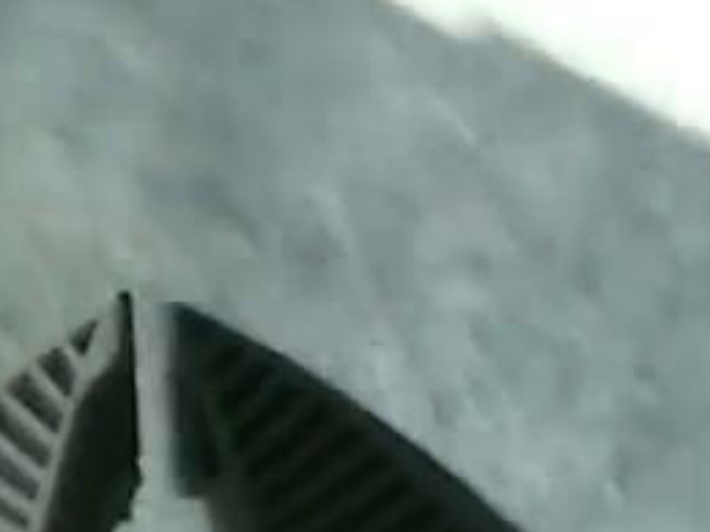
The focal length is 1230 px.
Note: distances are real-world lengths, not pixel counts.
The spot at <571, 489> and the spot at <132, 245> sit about 6.6 cm from each other.
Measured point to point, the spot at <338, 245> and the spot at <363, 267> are 0.4 cm apart.
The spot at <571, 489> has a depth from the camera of 16.6 cm.
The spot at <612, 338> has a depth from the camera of 16.5 cm.
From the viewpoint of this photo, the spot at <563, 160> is 16.4 cm away.
